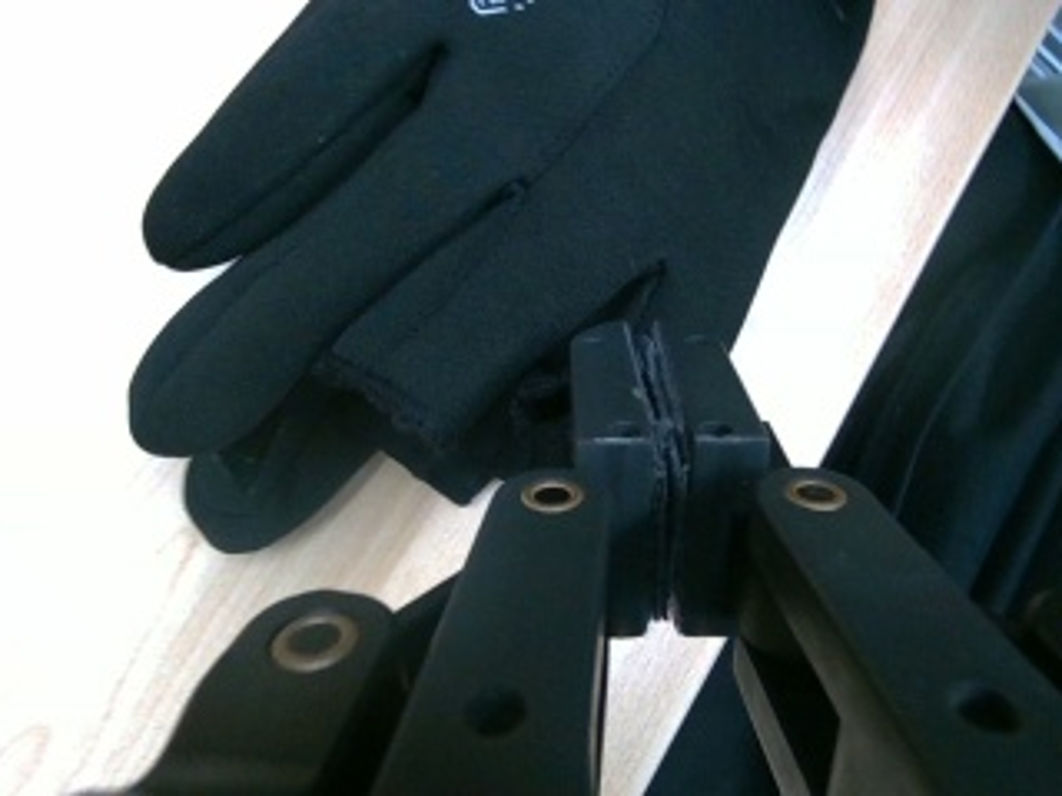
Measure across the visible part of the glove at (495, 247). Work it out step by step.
Physical size ≈ 14.9 cm
Opposite edges: (151, 247), (768, 247)
Apparent size = 768 - 151 = 617 px
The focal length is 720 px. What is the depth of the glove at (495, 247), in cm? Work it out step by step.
Depth = focal length × physical size / apparent size = 720 × 14.9 / 617 = 17.4 cm
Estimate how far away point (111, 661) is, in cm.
15.1
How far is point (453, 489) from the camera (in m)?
0.166
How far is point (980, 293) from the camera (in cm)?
24.6
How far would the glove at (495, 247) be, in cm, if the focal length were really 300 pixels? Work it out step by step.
Depth = focal length × physical size / apparent size = 300 × 14.9 / 617 = 7.2 cm
